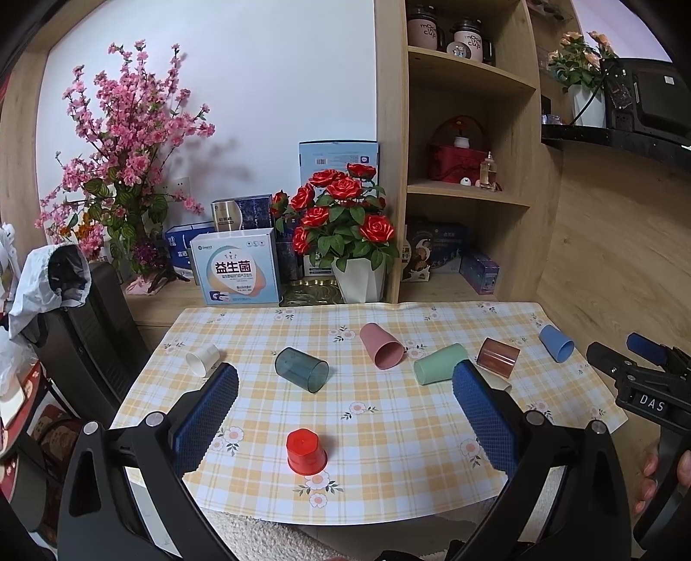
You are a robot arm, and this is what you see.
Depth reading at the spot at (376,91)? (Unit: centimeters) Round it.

78 centimetres

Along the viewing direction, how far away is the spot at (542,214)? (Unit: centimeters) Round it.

64 centimetres

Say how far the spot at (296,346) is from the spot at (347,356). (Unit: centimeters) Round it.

13 centimetres

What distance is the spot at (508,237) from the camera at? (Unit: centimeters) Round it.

77 centimetres

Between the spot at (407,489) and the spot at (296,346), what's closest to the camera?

the spot at (407,489)

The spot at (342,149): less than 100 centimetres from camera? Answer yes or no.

yes

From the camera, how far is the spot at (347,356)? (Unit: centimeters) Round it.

60 centimetres

